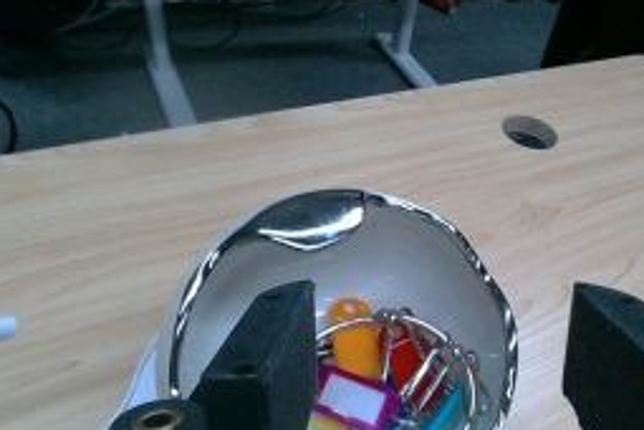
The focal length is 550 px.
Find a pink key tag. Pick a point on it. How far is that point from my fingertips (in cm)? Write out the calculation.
Where the fingertips would meet: pixel (436, 330), depth: about 11.4 cm
Pink key tag: pixel (357, 400), depth: about 24.2 cm
Forward = object depth - fingertip depth = 24.2 - 11.4 = 12.8 cm
Right of the fingertips: about -2.4 cm
Down from the fingertips: about 4.0 cm
Straight-line distance = sqrt(forward^2 + right^2 + down^2) = sqrt(12.8^2 + (-2.4)^2 + 4.0^2) = 13.6 cm
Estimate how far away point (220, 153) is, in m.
0.390
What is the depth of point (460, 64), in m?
1.908
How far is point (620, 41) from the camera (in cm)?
133.3
